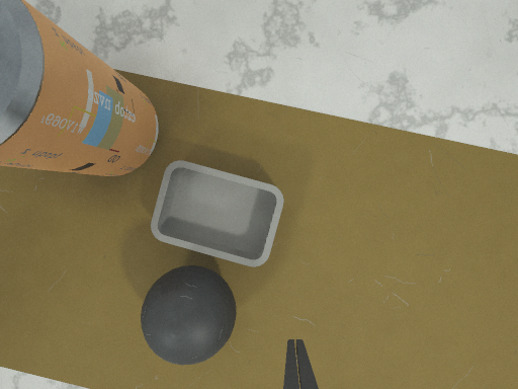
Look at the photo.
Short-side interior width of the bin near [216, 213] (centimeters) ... 4.4 cm
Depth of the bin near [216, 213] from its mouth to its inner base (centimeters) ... 1.9 cm
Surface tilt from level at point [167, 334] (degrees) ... 10 degrees
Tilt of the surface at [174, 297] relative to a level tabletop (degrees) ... 37 degrees
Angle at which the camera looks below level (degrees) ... 88 degrees
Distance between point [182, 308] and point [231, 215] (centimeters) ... 7.1 cm
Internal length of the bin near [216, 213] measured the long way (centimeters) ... 6.9 cm
